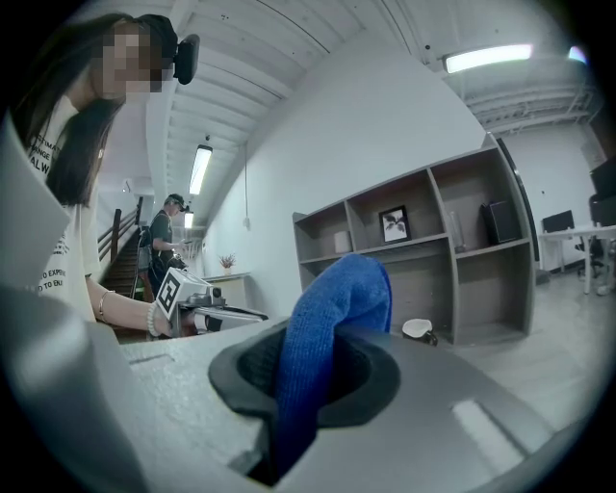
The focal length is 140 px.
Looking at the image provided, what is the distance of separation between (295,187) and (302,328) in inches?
42.27

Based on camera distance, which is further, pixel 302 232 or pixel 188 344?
pixel 302 232

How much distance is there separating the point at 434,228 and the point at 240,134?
7.996 feet

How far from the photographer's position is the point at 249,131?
1658mm

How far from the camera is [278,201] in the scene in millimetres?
1180

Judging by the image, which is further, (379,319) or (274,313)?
(274,313)

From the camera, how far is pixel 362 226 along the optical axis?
0.610m

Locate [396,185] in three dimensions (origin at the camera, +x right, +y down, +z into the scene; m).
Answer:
(0.310, -0.213, 0.450)

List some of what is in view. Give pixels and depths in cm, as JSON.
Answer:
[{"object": "cloth", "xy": [331, 317], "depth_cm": 7.8}]

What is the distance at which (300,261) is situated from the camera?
720mm

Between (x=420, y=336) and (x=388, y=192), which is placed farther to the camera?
(x=388, y=192)

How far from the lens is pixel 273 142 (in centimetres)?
126.8

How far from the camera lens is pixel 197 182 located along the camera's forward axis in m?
1.886

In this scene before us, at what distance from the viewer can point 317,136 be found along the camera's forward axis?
0.870 meters

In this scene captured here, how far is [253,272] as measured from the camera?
1511 millimetres

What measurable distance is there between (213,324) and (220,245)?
2805mm

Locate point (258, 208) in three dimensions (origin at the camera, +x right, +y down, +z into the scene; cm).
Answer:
(-52.7, -38.2, 143.7)

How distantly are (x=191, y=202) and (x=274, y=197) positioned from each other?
125.42 inches
